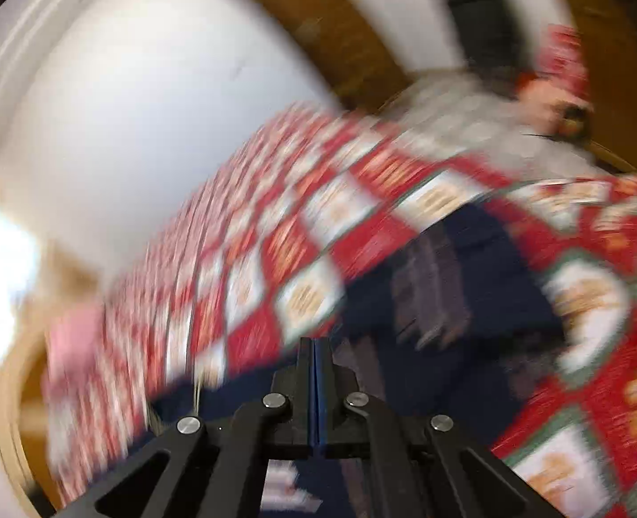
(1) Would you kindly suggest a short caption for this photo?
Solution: Gripper above a cloth on a bed
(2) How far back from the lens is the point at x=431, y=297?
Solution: around 21.0 cm
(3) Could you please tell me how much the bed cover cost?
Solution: The photo can't tell me its price
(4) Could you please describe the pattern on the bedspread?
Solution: Red and white patchwork-style squares
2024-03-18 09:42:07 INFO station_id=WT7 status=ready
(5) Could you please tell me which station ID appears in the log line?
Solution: WT7
